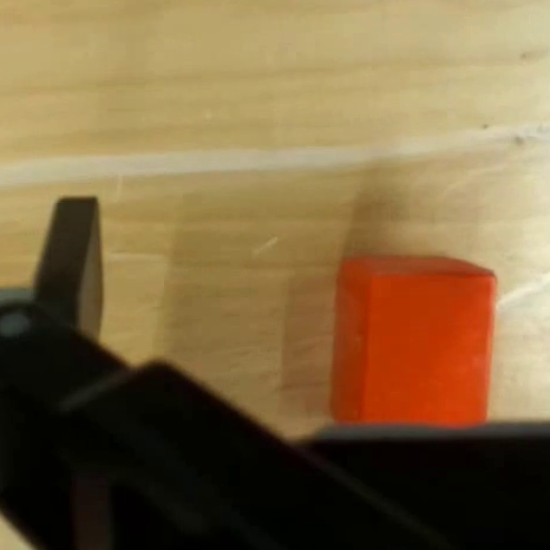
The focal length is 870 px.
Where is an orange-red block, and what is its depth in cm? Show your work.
Position in the image: (414, 340)
Endpoints: (335, 337), (493, 344)
Apparent span = sqrt((493 - 335)**2 + (344 - 337)**2) = 158 px
Real span ~ 3.2 cm
Depth = focal length * real span / apparent span = 870 * 3.2 / 158 = 17.6 cm
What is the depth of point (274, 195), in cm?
19.0
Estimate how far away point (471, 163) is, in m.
0.195
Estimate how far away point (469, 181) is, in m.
0.195
